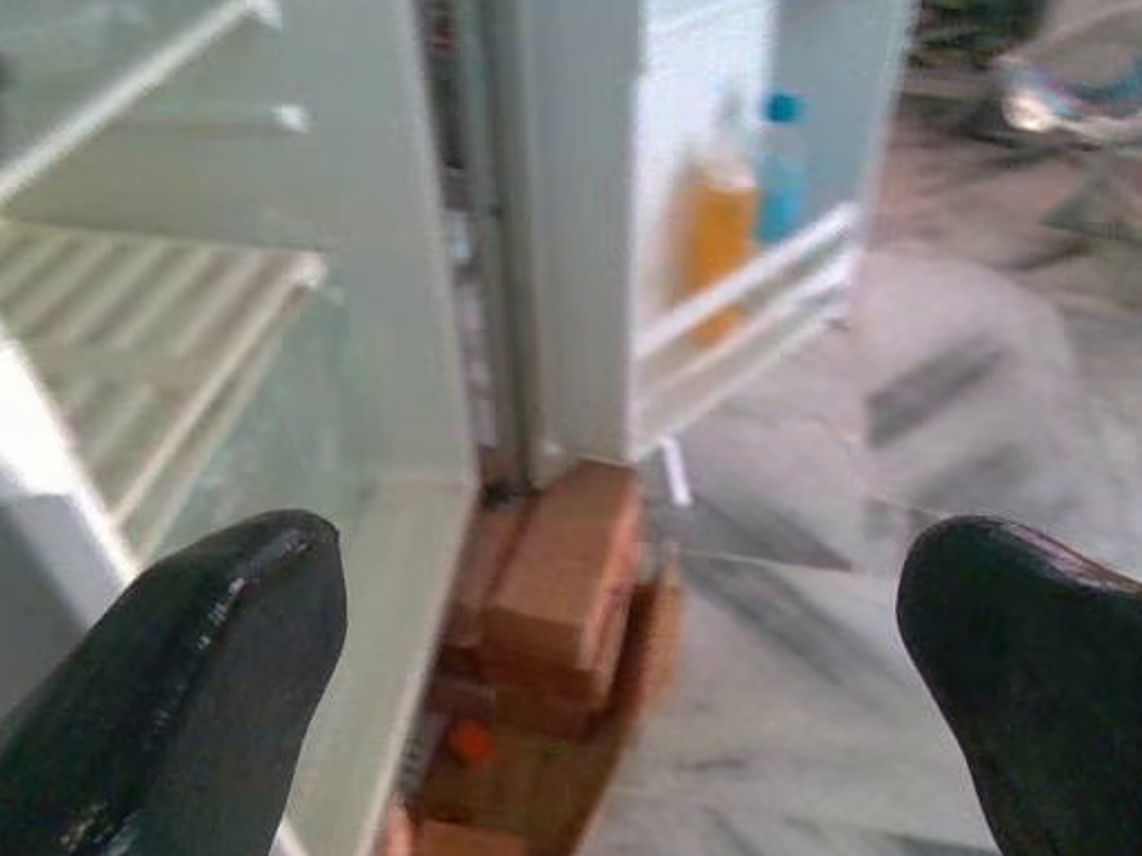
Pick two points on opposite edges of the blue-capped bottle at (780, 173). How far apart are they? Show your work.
True size ≈ 11.8 cm
Endpoints: (780, 92), (780, 239)
Size in pixels = 239 − 92 = 147 px
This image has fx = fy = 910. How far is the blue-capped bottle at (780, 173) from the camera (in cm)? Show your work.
Distance from the camera = focal length × true size / size in pixels = 910 × 11.8 / 147 = 73.0 cm
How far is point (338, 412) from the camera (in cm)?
68.7
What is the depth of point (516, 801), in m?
0.825
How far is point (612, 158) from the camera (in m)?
0.578
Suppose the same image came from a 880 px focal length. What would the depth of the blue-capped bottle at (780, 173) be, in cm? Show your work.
Distance from the camera = focal length × true size / size in pixels = 880 × 11.8 / 147 = 70.6 cm
